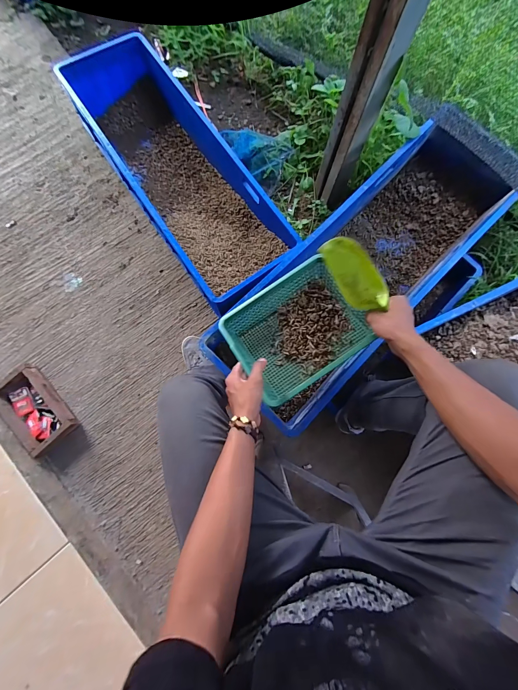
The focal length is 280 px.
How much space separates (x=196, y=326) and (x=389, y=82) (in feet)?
2.775

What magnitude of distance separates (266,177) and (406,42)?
585 mm

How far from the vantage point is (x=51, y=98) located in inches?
46.55

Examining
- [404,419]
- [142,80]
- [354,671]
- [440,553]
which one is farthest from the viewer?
[142,80]

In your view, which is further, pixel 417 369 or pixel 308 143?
pixel 308 143

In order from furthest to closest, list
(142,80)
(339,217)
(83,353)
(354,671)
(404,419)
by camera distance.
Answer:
(142,80) → (83,353) → (339,217) → (404,419) → (354,671)

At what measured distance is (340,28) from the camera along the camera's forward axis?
42.00 inches

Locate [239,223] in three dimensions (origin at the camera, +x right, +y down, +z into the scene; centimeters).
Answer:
(-7.0, -44.0, 101.4)

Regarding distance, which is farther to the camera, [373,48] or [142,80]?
[142,80]

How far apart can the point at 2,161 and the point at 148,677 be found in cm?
165.0

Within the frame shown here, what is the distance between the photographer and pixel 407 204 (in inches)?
37.36

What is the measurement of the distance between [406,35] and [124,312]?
41.20 inches

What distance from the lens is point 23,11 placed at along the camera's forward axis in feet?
4.215

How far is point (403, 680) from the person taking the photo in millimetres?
211

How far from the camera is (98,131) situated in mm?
921

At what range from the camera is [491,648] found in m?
0.221

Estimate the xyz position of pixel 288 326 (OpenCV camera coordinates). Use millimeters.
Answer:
(69, -44, 652)

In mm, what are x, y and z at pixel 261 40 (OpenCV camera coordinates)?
(10, -1147, 1058)

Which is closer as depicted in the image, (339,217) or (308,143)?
(339,217)

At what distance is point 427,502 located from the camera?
392 millimetres

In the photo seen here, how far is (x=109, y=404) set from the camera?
0.970 m

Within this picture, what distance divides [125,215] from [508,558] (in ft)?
4.423

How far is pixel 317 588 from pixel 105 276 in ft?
3.626
